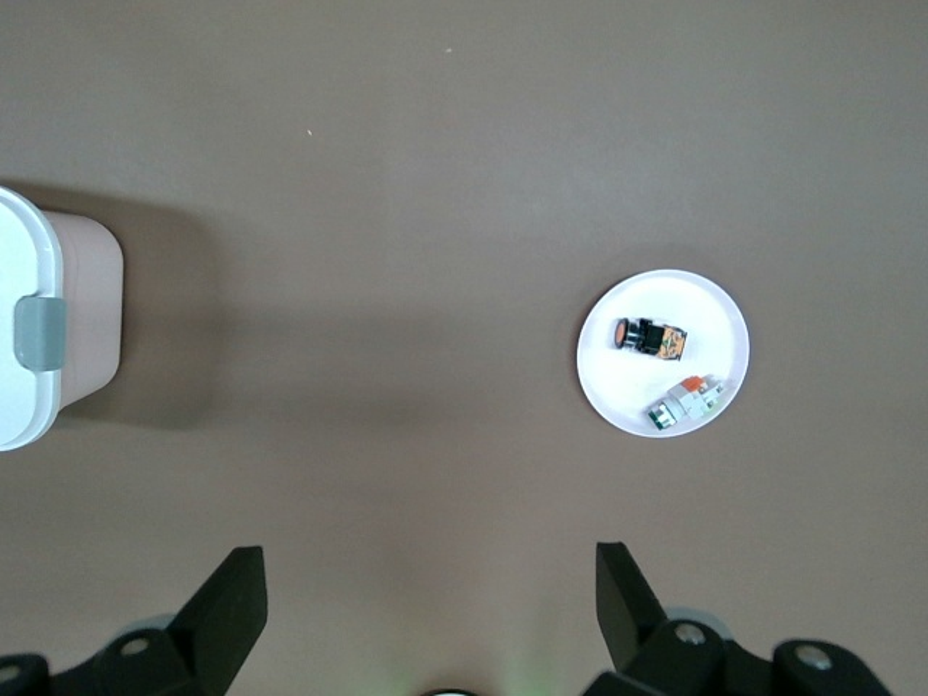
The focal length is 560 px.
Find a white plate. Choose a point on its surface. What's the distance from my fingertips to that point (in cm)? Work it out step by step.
Where the fingertips would meet: at (430, 554), depth ≈ 16.4 cm
White plate: at (619, 380), depth ≈ 62.3 cm
Ahead = object depth - fingertip depth = 62.3 - 16.4 = 45.9 cm
Right of the fingertips ≈ 18.0 cm
Down from the fingertips ≈ -2.6 cm
Distance = √(ahead² + right² + down²) = √(45.9² + 18.0² + (-2.6)²) = 49.4 cm
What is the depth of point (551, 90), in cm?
57.5
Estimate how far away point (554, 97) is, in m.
0.576
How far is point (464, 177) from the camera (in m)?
0.595
